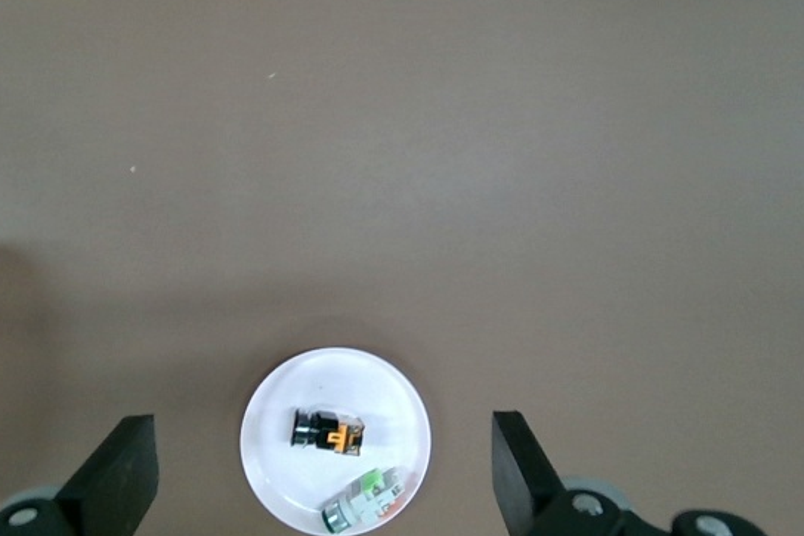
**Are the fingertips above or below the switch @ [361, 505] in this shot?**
In the shot, the fingertips are above the switch @ [361, 505].

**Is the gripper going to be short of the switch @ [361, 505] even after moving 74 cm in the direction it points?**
No

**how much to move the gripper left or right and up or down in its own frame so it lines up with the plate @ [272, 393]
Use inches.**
Shift 2.9 in to the left and 6.3 in down.

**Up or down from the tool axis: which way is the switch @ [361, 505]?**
Move down.

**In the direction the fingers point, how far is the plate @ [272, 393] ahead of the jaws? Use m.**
0.384 m or so.

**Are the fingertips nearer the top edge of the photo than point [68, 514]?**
Yes.

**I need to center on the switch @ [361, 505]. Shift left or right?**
Right, that's it.

